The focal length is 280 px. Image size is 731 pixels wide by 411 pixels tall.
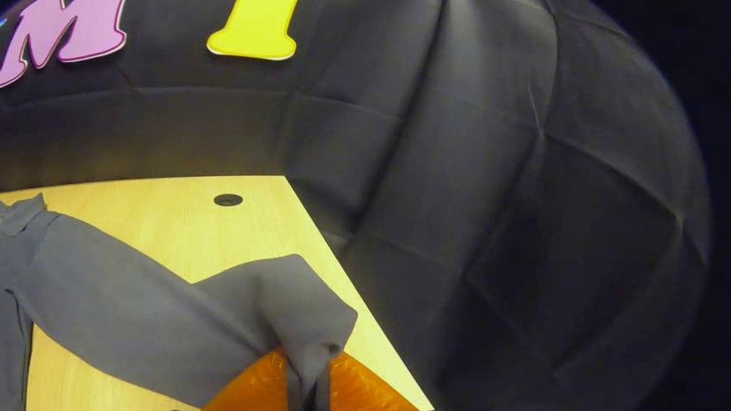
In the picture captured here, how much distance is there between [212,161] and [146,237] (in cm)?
29.3

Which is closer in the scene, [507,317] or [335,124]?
[507,317]

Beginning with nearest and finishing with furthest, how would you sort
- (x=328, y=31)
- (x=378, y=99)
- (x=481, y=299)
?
(x=328, y=31), (x=481, y=299), (x=378, y=99)

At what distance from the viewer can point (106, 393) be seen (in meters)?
0.081

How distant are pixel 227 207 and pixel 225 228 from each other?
0.079m

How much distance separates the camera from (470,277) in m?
0.526

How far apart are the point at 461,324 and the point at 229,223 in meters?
0.523

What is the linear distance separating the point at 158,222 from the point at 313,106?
0.405 m

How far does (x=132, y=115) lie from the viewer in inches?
14.15

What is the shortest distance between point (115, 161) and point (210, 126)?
0.783ft

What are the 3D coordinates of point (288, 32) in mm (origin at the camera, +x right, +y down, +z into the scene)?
(-119, -380, 408)

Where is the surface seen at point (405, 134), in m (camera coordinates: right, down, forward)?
(0.093, -0.180, 0.587)

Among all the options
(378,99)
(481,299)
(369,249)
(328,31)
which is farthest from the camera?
(369,249)

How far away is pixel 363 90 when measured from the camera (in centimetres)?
55.5

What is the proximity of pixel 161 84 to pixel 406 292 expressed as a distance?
72.7 cm

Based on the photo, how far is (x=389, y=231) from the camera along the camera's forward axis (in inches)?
24.55

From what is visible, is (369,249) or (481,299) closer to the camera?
(481,299)

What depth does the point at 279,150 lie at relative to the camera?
1.929 ft

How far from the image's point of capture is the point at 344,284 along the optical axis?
12.54 inches

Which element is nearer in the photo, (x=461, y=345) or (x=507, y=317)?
(x=507, y=317)

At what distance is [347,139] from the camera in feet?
1.991

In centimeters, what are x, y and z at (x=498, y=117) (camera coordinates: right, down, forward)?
(27.5, -20.2, 47.5)

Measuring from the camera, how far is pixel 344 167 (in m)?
0.638
